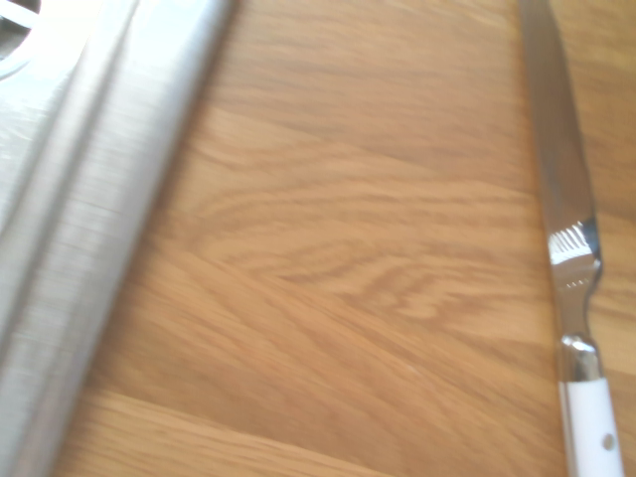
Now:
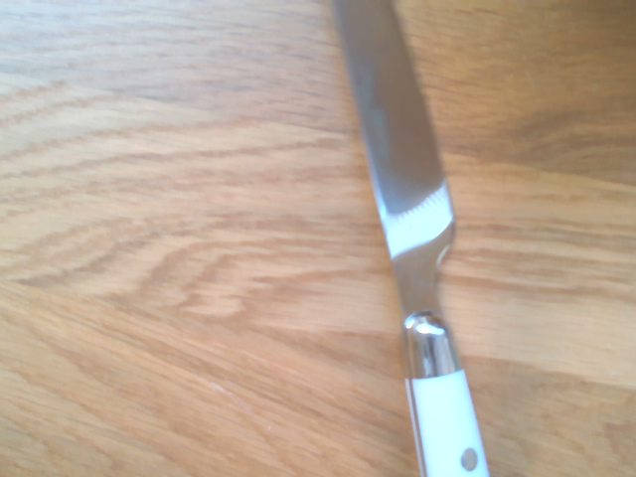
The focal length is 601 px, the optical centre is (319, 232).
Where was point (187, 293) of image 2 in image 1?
[398, 299]
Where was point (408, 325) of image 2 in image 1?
[566, 341]
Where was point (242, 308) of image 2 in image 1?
[437, 314]
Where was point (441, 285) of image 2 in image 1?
[591, 314]
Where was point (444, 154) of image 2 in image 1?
[603, 216]
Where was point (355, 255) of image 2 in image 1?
[526, 287]
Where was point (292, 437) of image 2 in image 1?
[464, 412]
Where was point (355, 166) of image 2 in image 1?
[535, 219]
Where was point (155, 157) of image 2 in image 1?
[387, 198]
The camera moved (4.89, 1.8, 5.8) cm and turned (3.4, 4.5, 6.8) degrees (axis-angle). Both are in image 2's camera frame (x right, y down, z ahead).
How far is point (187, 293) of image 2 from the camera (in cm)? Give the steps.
Match in image 1: (398, 299)
Lens distortion: small
Corrected for the turn = (398, 299) rotated by (-3.4, -4.5, -6.8) degrees = (360, 328)
Disparity in x = 360 − 187 = 173 px
Pixels from centre = 360 − 319 = 41 px
Depth = (focal length × move right − pixels from centre × move ahead) ÷ disparity = (601 × 4.89 − 41 × 5.8) ÷ 173 = (2938.89 − 237.8) ÷ 173 = 2701.09 ÷ 173 = 15.6 cm
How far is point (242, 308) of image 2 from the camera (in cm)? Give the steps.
Match in image 1: (437, 314)
Lens distortion: small
Corrected for the turn = (437, 314) rotated by (-3.4, -4.5, -6.8) degrees = (400, 338)
Disparity in x = 400 − 242 = 158 px
Pixels from centre = 400 − 319 = 81 px
Depth = (focal length × move right − pixels from centre × move ahead) ÷ disparity = (601 × 4.89 − 81 × 5.8) ÷ 158 = (2938.89 − 469.8) ÷ 158 = 2469.09 ÷ 158 = 15.6 cm
